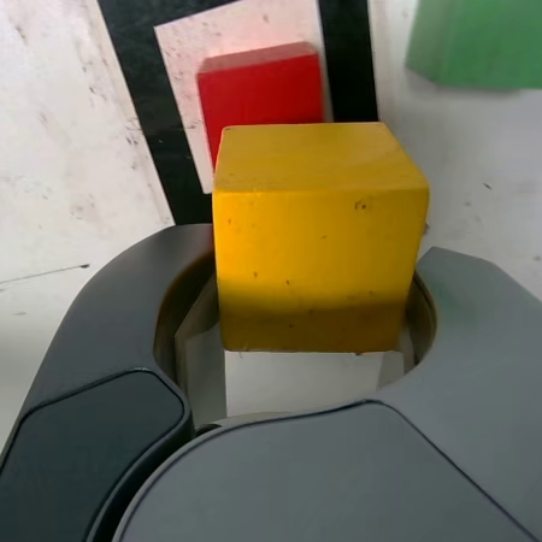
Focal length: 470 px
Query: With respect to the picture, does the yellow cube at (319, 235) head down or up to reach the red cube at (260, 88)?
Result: Up.
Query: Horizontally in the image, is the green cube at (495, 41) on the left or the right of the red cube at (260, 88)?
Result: Right.
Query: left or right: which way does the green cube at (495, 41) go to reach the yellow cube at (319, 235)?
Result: Left.
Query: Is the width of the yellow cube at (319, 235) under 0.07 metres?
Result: Yep.
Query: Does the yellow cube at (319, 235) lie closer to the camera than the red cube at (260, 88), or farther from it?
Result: Closer.
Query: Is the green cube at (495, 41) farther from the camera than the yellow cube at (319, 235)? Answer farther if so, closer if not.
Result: Farther.
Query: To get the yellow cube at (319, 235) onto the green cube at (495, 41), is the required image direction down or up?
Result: Up.
